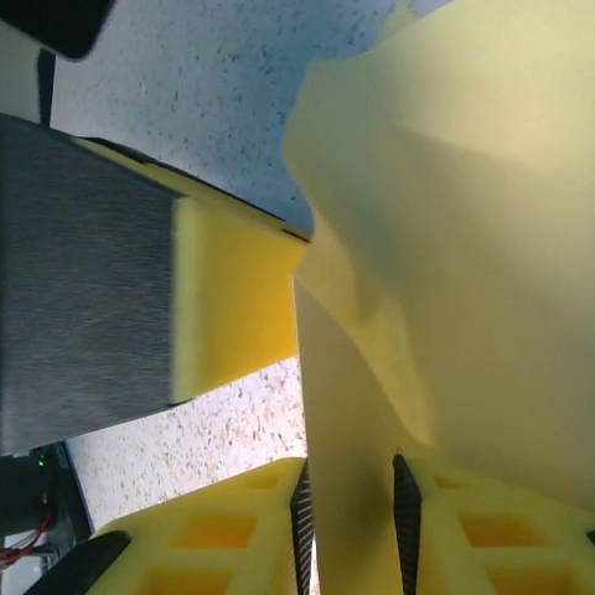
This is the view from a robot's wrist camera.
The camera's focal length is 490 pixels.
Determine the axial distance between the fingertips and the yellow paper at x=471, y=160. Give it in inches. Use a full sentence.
The approach-axis offset between the TCP and the yellow paper at x=471, y=160 is 1.6 inches.
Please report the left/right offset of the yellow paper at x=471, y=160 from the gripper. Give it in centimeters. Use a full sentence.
The arm's lateral step to align the jaws with the yellow paper at x=471, y=160 is 2.5 centimeters to the right.
